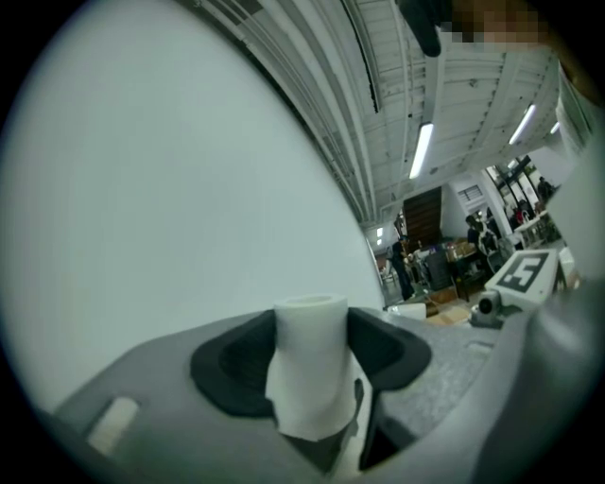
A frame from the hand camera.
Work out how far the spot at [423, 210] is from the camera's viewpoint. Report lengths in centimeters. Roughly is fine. Roughly 299 centimeters from the viewpoint.
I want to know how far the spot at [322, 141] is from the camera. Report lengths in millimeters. The depth is 1118 millimeters.
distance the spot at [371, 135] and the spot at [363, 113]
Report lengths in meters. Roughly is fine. 0.58 meters or so.
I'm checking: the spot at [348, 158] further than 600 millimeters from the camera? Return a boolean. true
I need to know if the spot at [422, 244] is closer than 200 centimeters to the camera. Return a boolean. false
